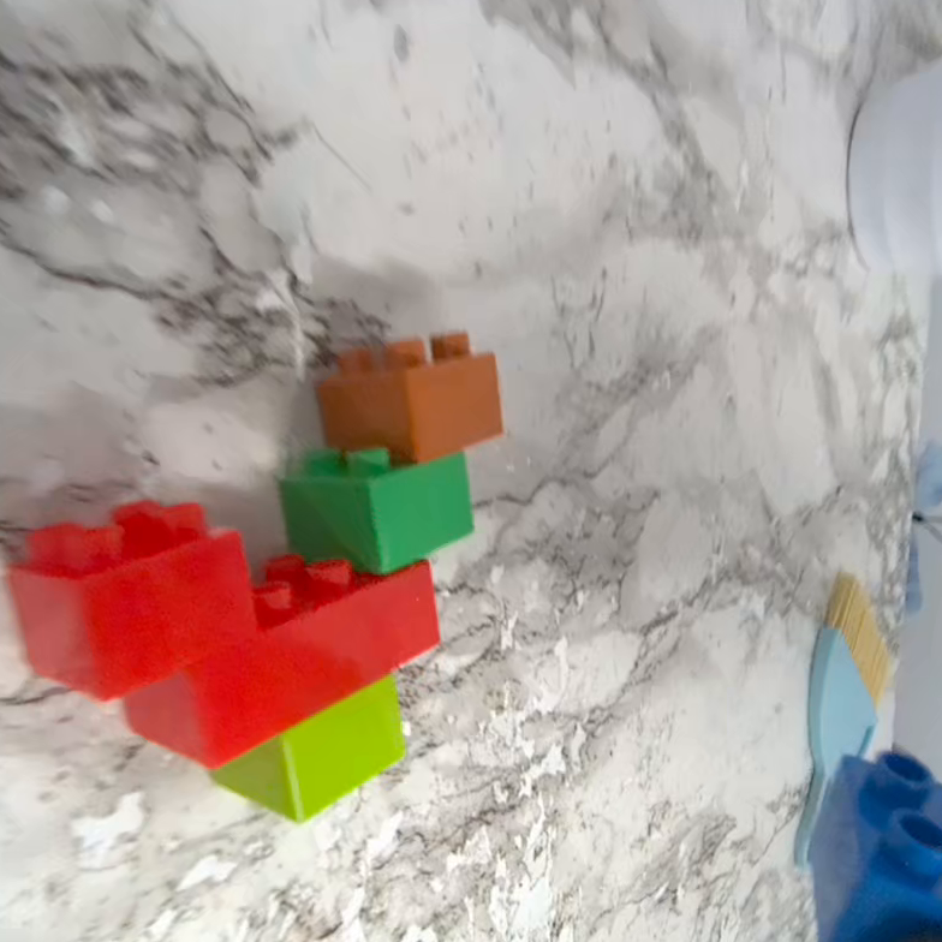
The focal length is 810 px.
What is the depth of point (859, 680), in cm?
50.8
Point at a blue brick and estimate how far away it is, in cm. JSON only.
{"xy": [923, 856], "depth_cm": 12.0}
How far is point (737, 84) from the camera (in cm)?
35.1
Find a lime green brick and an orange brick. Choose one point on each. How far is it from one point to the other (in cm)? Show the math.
Lime green brick: at (346, 740), depth ≈ 16.8 cm
Orange brick: at (410, 400), depth ≈ 17.4 cm
Gap across the image ≈ 6.8 cm
Depth gap = 17.4 - 16.8 = 0.6 cm
Total distance = √(gap across the image² + depth gap²) = √(6.8² + 0.6²) = 6.8 cm
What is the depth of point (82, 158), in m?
0.152
